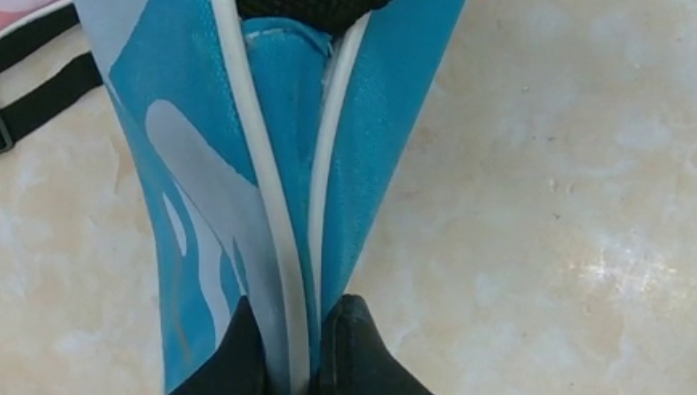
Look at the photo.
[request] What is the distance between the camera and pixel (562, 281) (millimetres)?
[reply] about 281 mm
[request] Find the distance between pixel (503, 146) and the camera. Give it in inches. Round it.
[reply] about 11 in
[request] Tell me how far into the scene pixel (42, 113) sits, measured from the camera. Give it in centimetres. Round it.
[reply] about 34 cm
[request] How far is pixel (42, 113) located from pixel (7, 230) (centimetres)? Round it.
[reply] about 6 cm
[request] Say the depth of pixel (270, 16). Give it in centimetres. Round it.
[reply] about 9 cm
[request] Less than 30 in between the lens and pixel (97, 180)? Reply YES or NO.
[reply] YES
